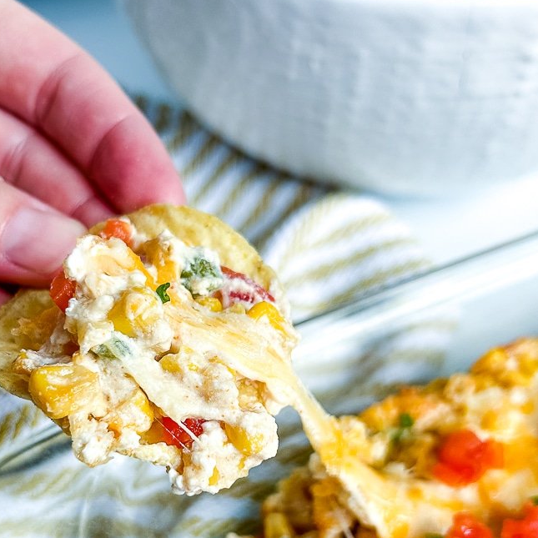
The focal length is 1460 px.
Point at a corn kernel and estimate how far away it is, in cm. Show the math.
Location: (61, 389)
Opposite edges: (29, 393), (95, 383)
Size in pixels = √((95 - 29)² + (393 - 383)²) = 67 px
Real size ≈ 1.1 cm
Depth = focal length × real size / size in pixels = 1460 × 1.1 / 67 = 24.0 cm
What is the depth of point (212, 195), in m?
0.351
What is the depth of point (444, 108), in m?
0.307
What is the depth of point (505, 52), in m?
0.291
